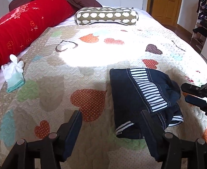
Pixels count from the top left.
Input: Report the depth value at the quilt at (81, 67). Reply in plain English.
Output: Somewhere near 0.363 metres.
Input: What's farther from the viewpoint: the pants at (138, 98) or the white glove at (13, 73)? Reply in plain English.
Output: The more distant is the white glove.
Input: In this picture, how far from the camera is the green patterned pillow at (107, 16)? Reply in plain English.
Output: 0.649 metres, roughly.
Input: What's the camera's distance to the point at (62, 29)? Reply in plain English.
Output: I'd estimate 0.627 metres.
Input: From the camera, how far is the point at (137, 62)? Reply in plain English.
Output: The depth is 0.381 metres.
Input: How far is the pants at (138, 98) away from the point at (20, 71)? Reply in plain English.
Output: It comes to 0.394 metres.
